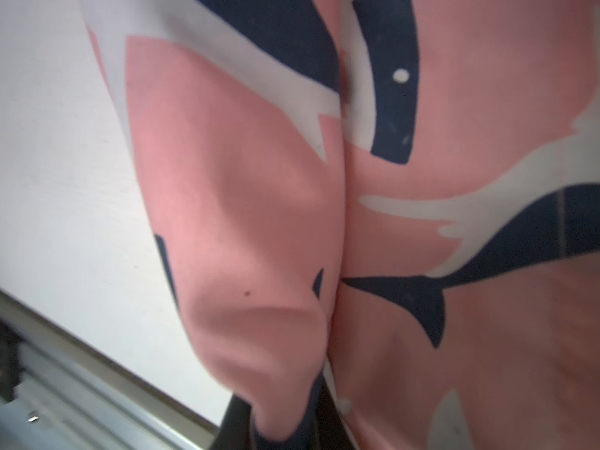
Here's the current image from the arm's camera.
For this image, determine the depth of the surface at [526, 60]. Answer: 6.5 centimetres.
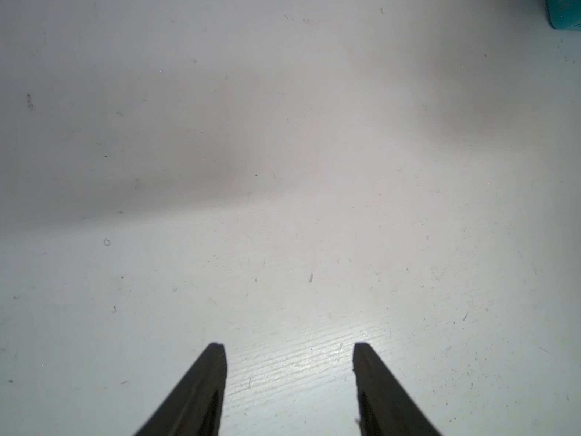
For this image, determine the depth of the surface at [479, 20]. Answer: 30.1 centimetres.
